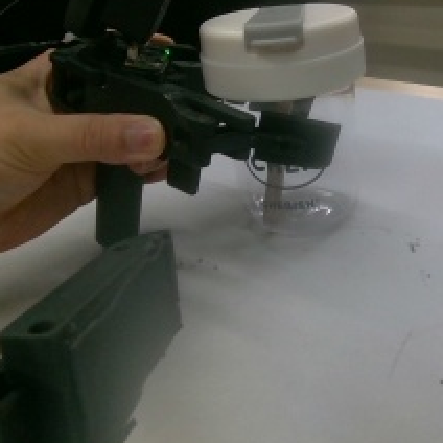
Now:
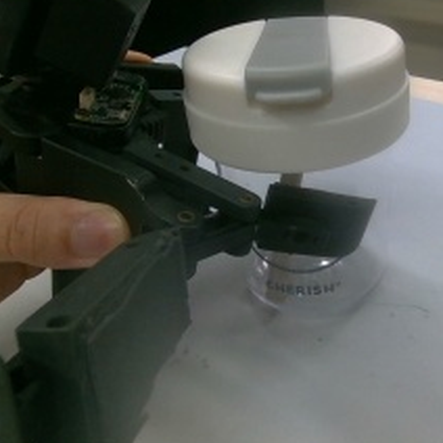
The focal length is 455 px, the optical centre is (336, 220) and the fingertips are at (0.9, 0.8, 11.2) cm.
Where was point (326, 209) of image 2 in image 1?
[303, 128]
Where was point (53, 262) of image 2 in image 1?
[114, 156]
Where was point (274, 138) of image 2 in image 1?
[264, 74]
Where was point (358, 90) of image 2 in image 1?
[322, 40]
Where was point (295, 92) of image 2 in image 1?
[278, 39]
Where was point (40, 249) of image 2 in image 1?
[105, 147]
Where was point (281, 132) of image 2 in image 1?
[269, 69]
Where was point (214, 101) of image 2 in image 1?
[222, 51]
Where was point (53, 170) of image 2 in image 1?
[112, 95]
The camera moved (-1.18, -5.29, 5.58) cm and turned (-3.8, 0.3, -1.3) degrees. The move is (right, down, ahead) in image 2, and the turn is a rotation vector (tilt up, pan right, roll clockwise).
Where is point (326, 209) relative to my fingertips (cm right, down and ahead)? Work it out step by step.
In image 1: (303, 128)
Lens distortion: small
Without the rotation = (303, 128) rotated by (3.8, -0.3, 1.3) degrees = (303, 95)
Shift in y = 95 - 209 = -114 px
Pixels from centre = 95 - 220 = -125 px
Depth = (focal length · move down - pixels from centre · move ahead) / shift = (455 · (-5.29) - (-125) · 5.58) / (-114) = (-2406.95 - (-697.5)) / (-114) = -1709.45 / (-114) = 15.0 cm
Right of the camera = (x - centre x) · depth / focal length = (326 - 336) · 15.0 / 455 = -0.3 cm
Down from the camera = (y - centre y) · depth / focal length = (209 - 220) · 15.0 / 455 = -0.4 cm
From the fingertips = (right, down, depth) - fingertips = (-0.3, -0.4, 15.0) - (0.9, 0.8, 11.2) = (-1.2, -1.2, 3.8) cm
Between the fingers? no
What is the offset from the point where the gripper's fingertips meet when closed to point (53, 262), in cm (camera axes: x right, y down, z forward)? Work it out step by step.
In image 1: (114, 156)
Lens distortion: small
Without the rotation = (114, 156) rotated by (3.8, -0.3, 1.3) degrees = (110, 120)
Shift in y = 120 - 262 = -142 px
Pixels from centre = 120 - 220 = -100 px
Depth = (focal length · move down - pixels from centre · move ahead) / shift = (455 · (-5.29) - (-100) · 5.58) / (-142) = (-2406.95 - (-558)) / (-142) = -1848.95 / (-142) = 13.0 cm
Right of the camera = (x - centre x) · depth / focal length = (53 - 336) · 13.0 / 455 = -8.1 cm
Down from the camera = (y - centre y) · depth / focal length = (262 - 220) · 13.0 / 455 = 1.2 cm
From the fingertips = (right, down, depth) - fingertips = (-8.1, 1.2, 13.0) - (0.9, 0.8, 11.2) = (-9.0, 0.4, 1.8) cm
Between the fingers? no
